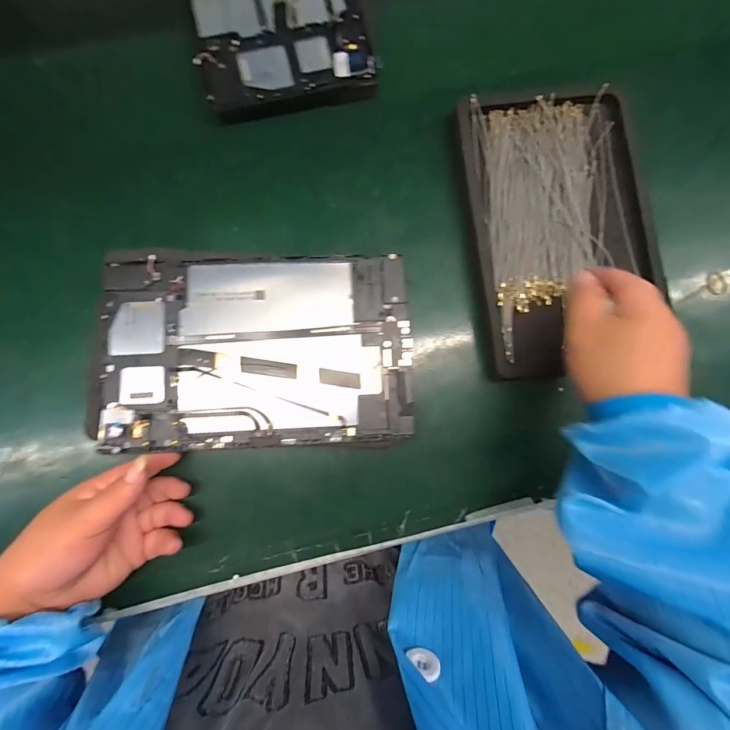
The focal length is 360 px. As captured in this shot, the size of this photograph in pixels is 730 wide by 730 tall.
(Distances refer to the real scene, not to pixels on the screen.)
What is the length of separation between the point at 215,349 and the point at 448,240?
220 mm

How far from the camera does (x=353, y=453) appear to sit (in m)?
0.298

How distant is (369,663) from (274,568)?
0.105 m

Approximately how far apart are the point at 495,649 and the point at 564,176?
14.22 inches

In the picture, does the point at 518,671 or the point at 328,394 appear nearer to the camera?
the point at 518,671

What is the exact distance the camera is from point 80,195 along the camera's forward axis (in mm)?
364

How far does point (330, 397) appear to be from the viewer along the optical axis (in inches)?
11.30

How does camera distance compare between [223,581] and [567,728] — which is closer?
[567,728]

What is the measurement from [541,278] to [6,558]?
0.440m

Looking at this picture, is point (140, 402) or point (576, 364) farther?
point (140, 402)

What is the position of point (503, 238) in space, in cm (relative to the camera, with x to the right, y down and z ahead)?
(11.9, -10.9, 30.9)

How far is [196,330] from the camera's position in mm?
286

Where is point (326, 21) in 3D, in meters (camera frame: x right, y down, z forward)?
(-0.035, -0.306, 0.320)

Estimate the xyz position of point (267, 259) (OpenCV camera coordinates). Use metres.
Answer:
(-0.079, -0.086, 0.293)

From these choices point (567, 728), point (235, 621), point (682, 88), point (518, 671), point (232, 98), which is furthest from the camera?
point (682, 88)

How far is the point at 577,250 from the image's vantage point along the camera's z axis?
1.035ft

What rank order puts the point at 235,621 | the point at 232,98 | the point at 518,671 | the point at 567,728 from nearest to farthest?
the point at 567,728, the point at 518,671, the point at 235,621, the point at 232,98

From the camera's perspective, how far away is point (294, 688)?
0.220 meters

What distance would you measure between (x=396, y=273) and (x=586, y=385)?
0.516ft

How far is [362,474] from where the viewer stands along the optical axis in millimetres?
300

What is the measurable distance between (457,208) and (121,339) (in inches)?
11.79

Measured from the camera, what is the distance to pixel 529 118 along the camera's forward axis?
320 millimetres

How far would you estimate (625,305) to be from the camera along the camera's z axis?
22.0 cm
